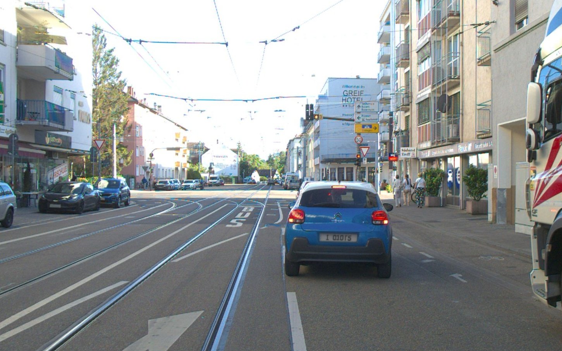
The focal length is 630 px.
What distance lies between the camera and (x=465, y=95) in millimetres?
27962

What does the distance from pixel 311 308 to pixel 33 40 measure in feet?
109

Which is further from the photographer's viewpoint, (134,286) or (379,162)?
(379,162)

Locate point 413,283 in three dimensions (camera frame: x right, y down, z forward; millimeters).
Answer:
(1946, 1525, 9116)

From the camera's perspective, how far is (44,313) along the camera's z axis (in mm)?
7216

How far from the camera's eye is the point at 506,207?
781 inches

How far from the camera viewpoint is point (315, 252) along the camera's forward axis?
916cm

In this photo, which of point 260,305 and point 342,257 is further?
point 342,257

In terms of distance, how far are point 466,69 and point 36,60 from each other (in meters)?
20.9

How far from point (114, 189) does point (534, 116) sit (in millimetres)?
31712

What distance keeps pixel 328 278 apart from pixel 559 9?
511cm

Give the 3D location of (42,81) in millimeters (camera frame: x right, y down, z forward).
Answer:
(-13215, -4971, 35620)

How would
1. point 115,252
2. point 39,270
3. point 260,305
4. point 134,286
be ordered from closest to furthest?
1. point 260,305
2. point 134,286
3. point 39,270
4. point 115,252

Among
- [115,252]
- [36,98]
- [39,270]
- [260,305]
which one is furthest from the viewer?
[36,98]

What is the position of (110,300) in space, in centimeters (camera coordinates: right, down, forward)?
(-213, 149, 795)

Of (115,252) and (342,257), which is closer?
(342,257)

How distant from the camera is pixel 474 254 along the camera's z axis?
12902 mm

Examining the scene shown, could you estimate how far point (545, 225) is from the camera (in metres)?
6.50

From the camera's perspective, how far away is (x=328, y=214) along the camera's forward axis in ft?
30.5

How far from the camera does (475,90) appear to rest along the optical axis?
87.8 ft

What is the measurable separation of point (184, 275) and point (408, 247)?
6240 mm

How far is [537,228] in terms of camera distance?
6.73m

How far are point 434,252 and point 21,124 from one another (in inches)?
976
